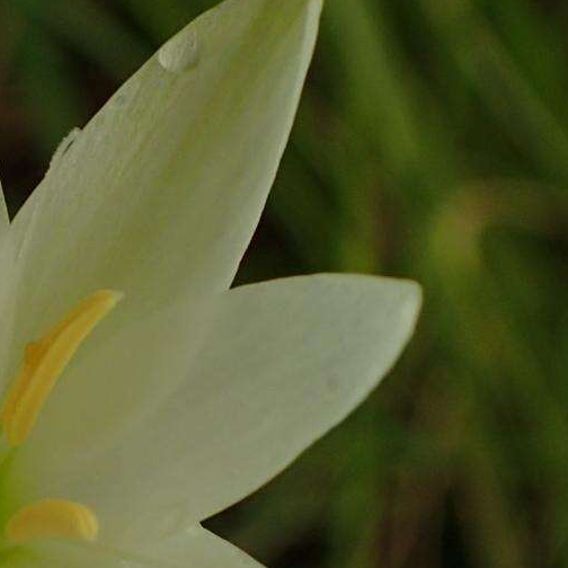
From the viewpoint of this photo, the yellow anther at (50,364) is 14 centimetres away.
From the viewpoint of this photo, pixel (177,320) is 13 centimetres away.
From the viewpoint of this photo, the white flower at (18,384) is 14 centimetres away.
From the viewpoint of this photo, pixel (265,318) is 13 centimetres away.
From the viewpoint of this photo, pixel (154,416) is 14 centimetres away.
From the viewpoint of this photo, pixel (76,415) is 14 centimetres away.
